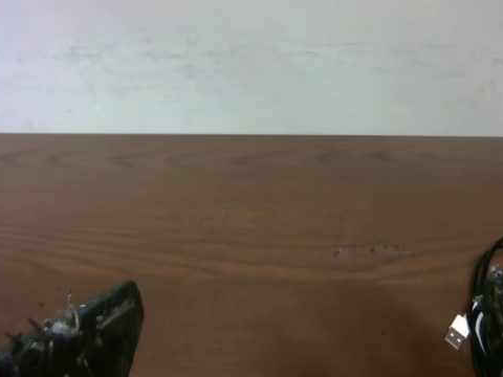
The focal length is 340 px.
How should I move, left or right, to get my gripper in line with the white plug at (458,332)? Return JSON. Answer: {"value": "right"}
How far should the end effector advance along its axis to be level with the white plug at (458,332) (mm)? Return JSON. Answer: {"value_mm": 127}
